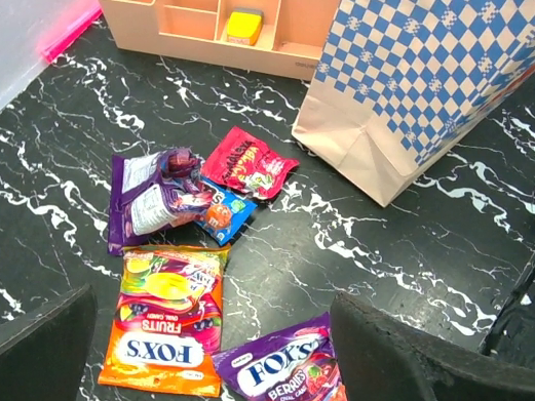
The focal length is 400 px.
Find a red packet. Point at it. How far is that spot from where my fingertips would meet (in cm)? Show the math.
Where the fingertips would meet: at (210, 300), depth ≈ 14.9 cm
Red packet: at (241, 164), depth ≈ 52.1 cm
Forward = object depth − fingertip depth = 52.1 − 14.9 = 37.2 cm
Right of the fingertips ≈ 3.6 cm
Down from the fingertips ≈ -12.8 cm
Total distance = √(forward² + right² + down²) = √(37.2² + 3.6² + (-12.8)²) = 39.5 cm
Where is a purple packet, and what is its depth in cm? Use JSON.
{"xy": [157, 195], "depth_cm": 43.8}
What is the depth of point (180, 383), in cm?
44.5
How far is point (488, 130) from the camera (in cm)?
51.6
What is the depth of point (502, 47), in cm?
26.7
